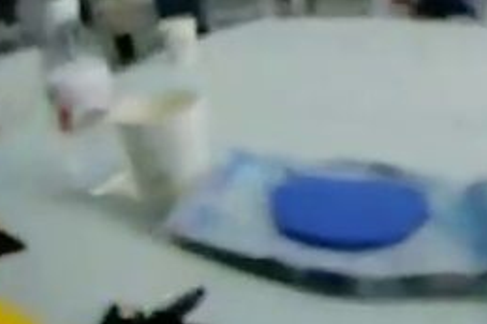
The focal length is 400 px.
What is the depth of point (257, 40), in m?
0.84
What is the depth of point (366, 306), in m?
0.20
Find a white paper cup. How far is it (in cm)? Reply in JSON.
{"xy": [162, 126], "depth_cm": 25.1}
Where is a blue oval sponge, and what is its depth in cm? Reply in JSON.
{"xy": [319, 210], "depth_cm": 25.6}
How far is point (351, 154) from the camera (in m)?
0.34
